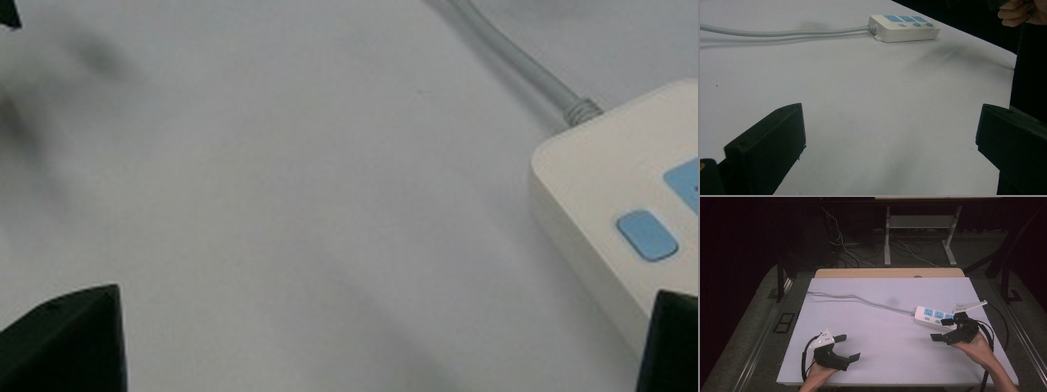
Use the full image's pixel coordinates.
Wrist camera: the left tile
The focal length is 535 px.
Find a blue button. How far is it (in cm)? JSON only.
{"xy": [647, 234], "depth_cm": 16.4}
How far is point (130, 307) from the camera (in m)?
0.252
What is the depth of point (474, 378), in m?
0.187
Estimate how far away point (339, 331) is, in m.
0.212
